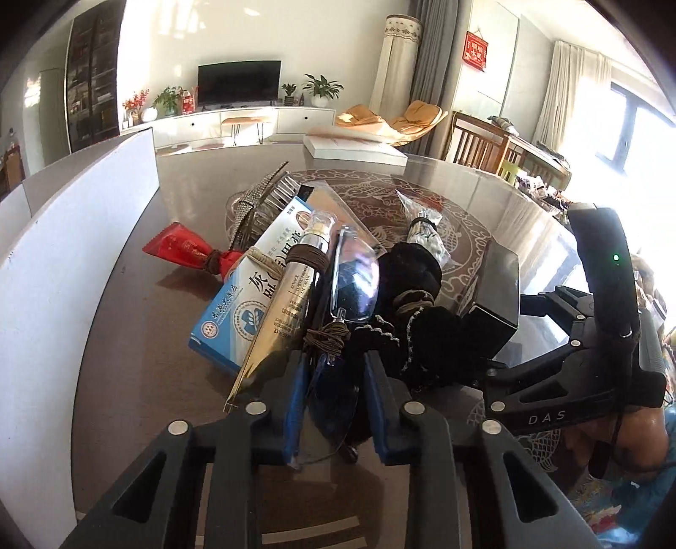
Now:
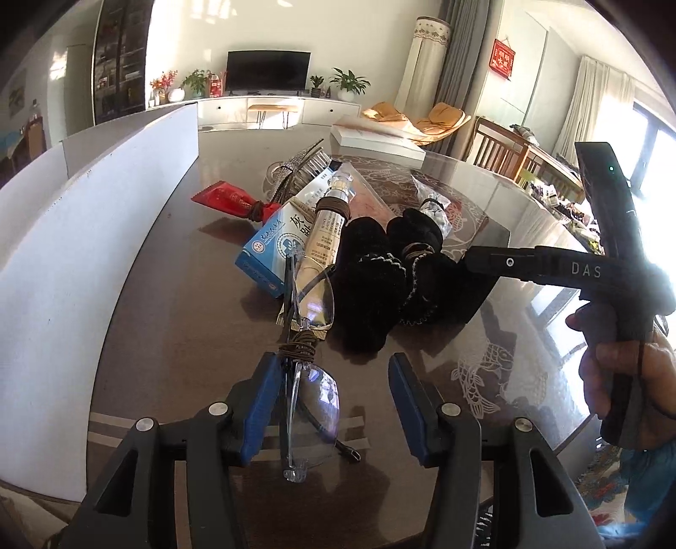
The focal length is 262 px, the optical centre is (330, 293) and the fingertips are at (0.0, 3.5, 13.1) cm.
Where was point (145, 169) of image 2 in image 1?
[90, 220]
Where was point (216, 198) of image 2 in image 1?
[168, 248]
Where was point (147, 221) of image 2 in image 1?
[98, 282]
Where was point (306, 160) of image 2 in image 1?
[268, 190]
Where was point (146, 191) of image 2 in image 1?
[92, 247]
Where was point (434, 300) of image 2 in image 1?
[434, 369]
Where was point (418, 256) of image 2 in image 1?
[413, 313]
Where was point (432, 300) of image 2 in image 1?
[433, 369]
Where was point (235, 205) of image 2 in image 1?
[189, 256]
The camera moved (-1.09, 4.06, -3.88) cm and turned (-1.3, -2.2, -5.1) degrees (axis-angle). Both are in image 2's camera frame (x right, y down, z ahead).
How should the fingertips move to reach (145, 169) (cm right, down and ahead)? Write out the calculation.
Same point in image 1: (90, 220)
Lens distortion: too large to triangulate
Estimated depth ≈ 18.5 cm
Right of the camera ≈ -18.1 cm
Down from the camera ≈ -12.0 cm
Offset = (right, down, depth) - fingertips = (-18.1, -12.0, 18.5) - (0.0, 3.5, 13.1) = (-18.1, -15.5, 5.4) cm
Would closing now pinch that exact spot? no
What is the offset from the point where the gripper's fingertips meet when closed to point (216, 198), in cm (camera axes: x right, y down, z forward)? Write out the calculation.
Same point in image 1: (168, 248)
Lens distortion: too large to triangulate
Estimated depth ≈ 22.6 cm
Right of the camera ≈ -11.2 cm
Down from the camera ≈ -9.2 cm
Offset = (right, down, depth) - fingertips = (-11.2, -9.2, 22.6) - (0.0, 3.5, 13.1) = (-11.2, -12.7, 9.5) cm
Would closing now pinch that exact spot? no
